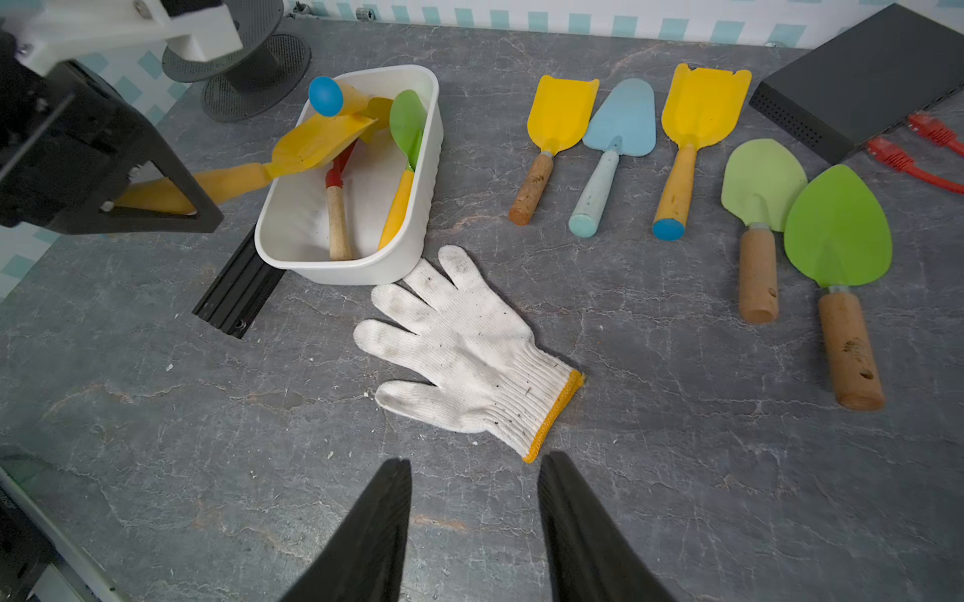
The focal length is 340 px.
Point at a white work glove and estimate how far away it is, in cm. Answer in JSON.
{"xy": [503, 390], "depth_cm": 28.4}
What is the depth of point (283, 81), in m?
0.538
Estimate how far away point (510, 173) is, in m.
0.386
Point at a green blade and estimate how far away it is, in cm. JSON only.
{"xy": [838, 247], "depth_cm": 28.6}
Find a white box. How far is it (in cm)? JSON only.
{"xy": [292, 222], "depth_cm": 37.3}
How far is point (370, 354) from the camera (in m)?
0.331
